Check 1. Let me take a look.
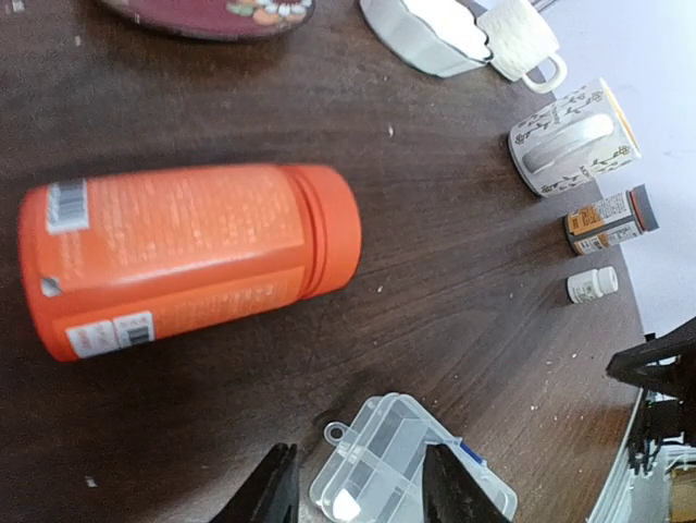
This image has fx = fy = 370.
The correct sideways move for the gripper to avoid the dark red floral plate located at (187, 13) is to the right.
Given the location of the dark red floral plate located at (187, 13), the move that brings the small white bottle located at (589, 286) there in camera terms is 327 millimeters left, 159 millimeters up and 160 millimeters back.
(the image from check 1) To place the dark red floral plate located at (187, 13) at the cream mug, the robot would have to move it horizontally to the right in the image.
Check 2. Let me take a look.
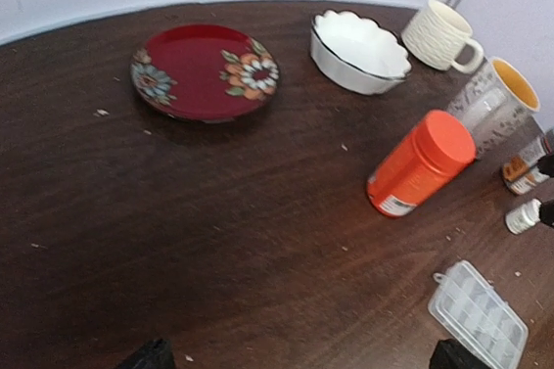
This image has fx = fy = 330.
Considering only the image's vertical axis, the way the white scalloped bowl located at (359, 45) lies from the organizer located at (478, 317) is up.
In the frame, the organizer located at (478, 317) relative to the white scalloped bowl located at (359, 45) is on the right.
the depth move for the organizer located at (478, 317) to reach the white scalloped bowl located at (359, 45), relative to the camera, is farther
